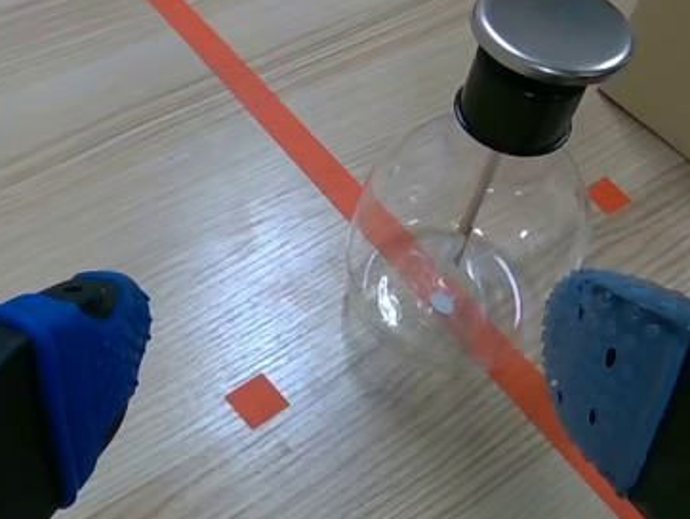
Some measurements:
the spot at pixel (483, 105) distance from viewpoint (cm):
24.9
the spot at pixel (29, 86) distance from viewpoint (cm):
41.8
the spot at pixel (239, 518) distance from viewpoint (cm):
28.6
the spot at pixel (79, 121) distance from viewpoint (cm):
40.4
